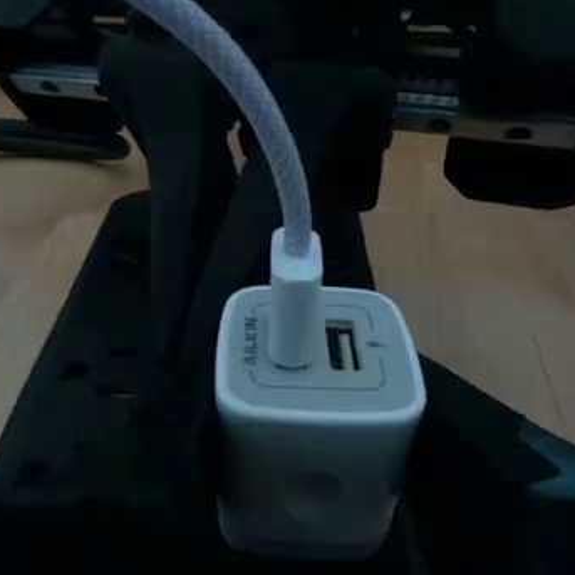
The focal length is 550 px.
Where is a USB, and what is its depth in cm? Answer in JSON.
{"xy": [292, 315], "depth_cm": 8.2}
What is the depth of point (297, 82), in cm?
12.2
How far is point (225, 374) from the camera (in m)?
0.084
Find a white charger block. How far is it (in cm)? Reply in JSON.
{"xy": [319, 411], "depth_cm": 7.9}
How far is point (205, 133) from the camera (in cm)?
12.4
